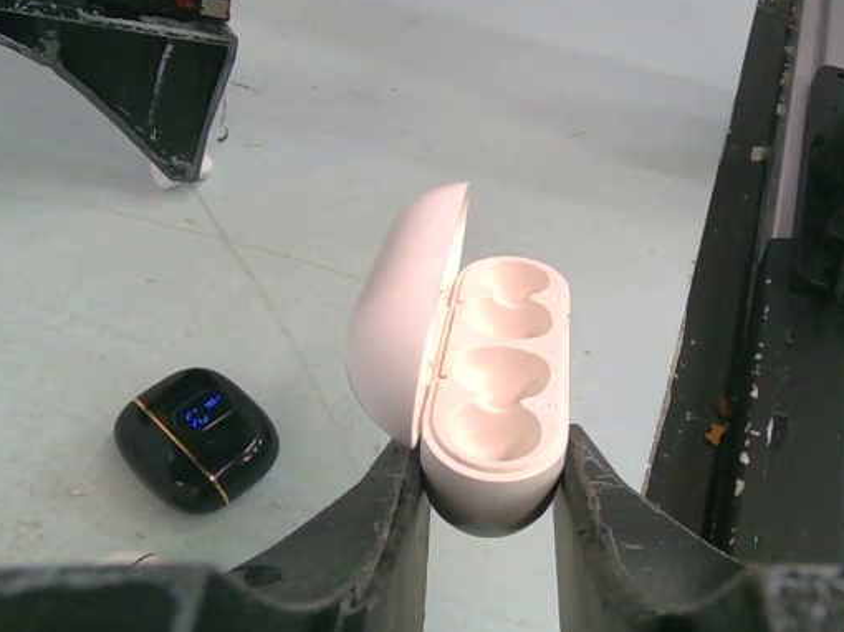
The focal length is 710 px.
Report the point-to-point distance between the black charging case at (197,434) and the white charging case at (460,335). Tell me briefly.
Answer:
Best guess: 0.150 m.
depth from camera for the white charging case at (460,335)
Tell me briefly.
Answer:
Estimated at 0.129 m.
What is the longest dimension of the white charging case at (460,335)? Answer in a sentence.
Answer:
It's about 0.063 m long.
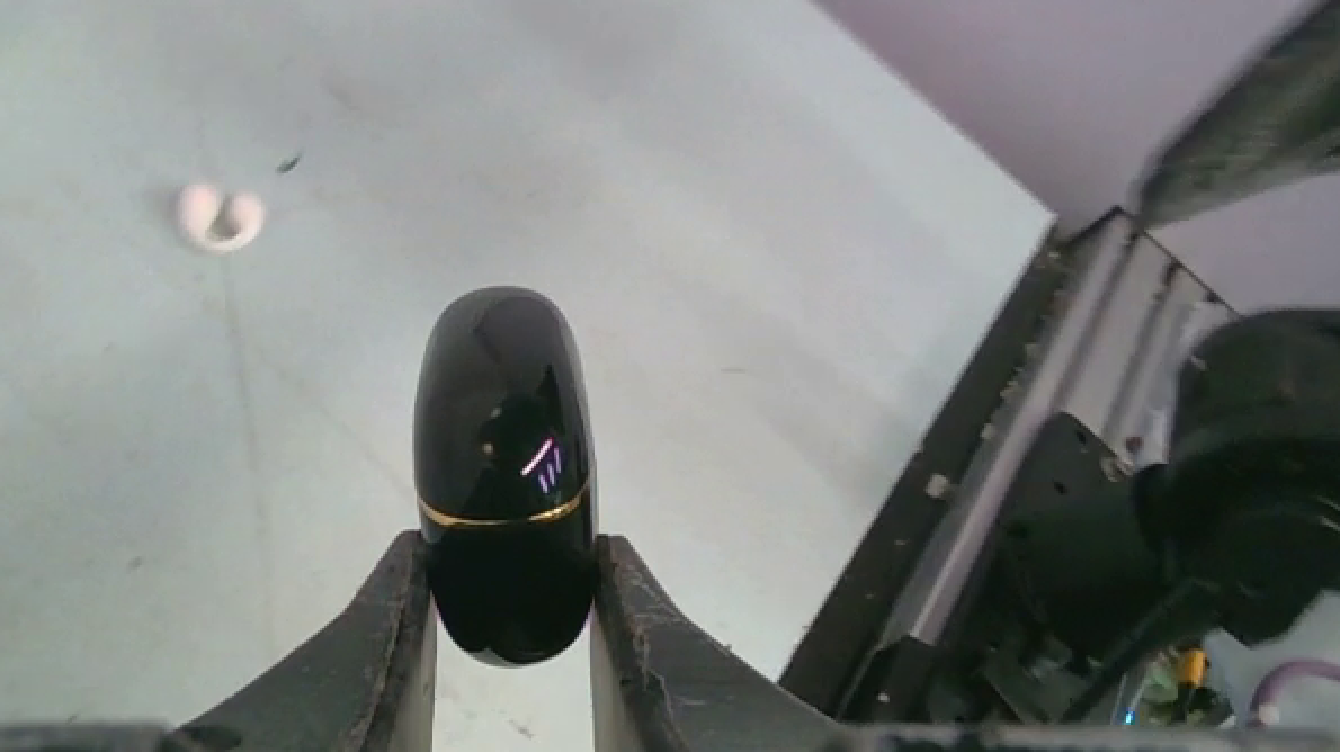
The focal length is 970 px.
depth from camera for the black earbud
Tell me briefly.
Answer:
Estimated at 0.119 m.
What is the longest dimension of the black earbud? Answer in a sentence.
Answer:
It's about 0.051 m long.
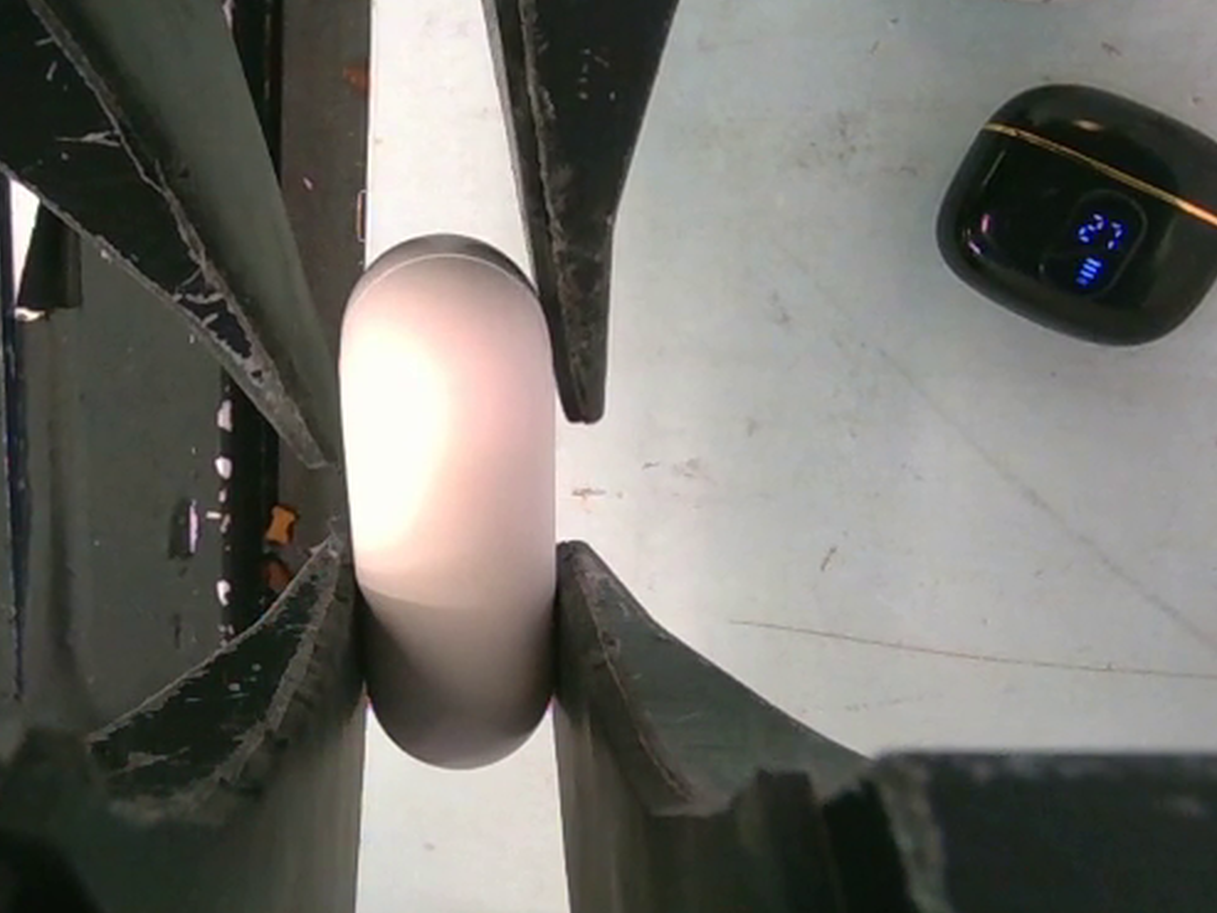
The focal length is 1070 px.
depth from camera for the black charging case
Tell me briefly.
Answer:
Estimated at 0.205 m.
